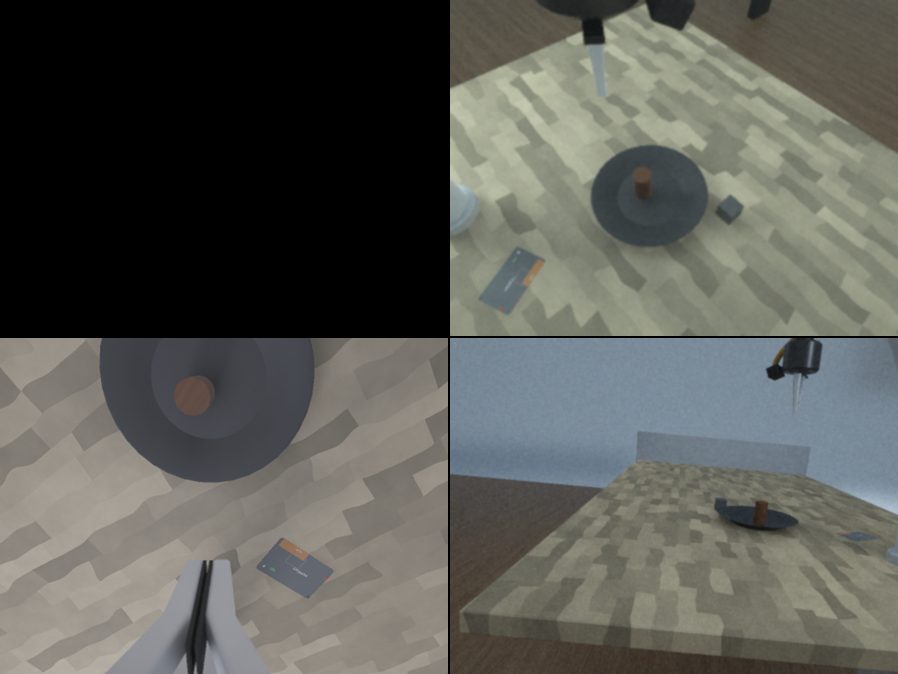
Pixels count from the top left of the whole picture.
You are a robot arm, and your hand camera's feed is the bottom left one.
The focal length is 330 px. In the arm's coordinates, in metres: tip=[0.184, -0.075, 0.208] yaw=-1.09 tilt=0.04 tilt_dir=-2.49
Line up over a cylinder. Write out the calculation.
Cylinder: pixel (194, 395)
Spot straight below the gripper: (228, 429)
Gap right in the image: about -0.027 m
Gap up in the image: about 0.037 m
Image right, in the arm's axes = (cos(yaw), sin(yaw)) = (cos(-1.09), sin(-1.09)) = (0.462, -0.887)
Image up, in the arm's axes = (-sin(yaw), cos(yaw)) = (0.887, 0.462)
Move = gap right * image right + gap up * image up = -0.027 * (0.462, -0.887) + 0.037 * (0.887, 0.462) = (0.020, 0.041) m
Goal = tip + move = (0.184, -0.075) + (0.020, 0.041) = (0.204, -0.034) m
Length of the move = sqrt(0.020^2 + 0.041^2) = 0.046 m
Already lined up (within 0.02 m)? 0.046 >= 0.02, so no
